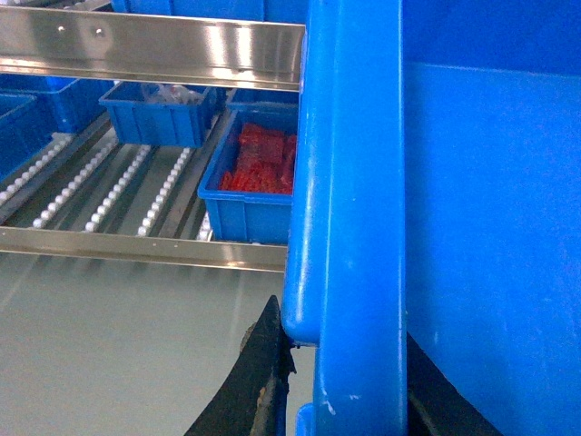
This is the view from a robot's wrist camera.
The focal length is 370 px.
(1) Depth of the surface at (392, 202) from the viewer?
Solution: It's roughly 0.069 metres from the lens.
(2) How far does the camera sit from the surface at (160, 124)?
Solution: 1.280 metres from the camera.
(3) From this vantage point, how far off is the surface at (33, 132)?
Solution: Its depth is about 1.231 metres.
(4) What's the depth of the surface at (490, 153) in this frame?
Solution: The depth is 0.255 metres.
(5) what is distance between the surface at (160, 124) and the surface at (33, 132)
Solution: Close to 0.420 metres.
(6) Please compute the straight-line distance between the surface at (392, 202) and the surface at (351, 138).
Solution: About 0.015 metres, straight-line.
(7) What's the camera's distance to the surface at (335, 317)?
Solution: Its depth is about 0.065 metres.
(8) Depth reading at the surface at (343, 271)?
Solution: It's 0.067 metres away.
